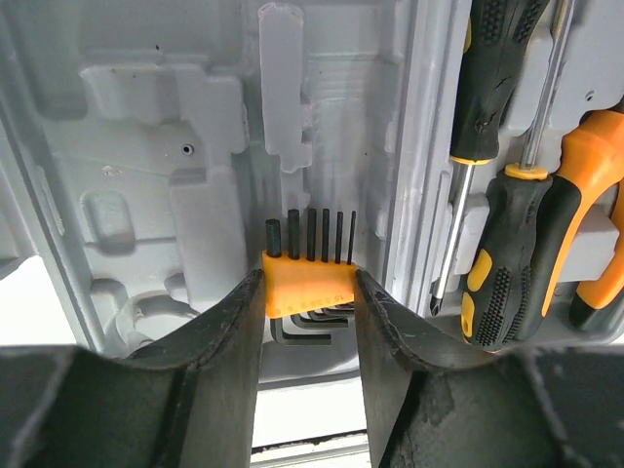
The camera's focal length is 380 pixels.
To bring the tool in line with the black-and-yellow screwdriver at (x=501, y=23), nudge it right.
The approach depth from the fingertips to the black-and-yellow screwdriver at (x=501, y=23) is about 3.1 centimeters.
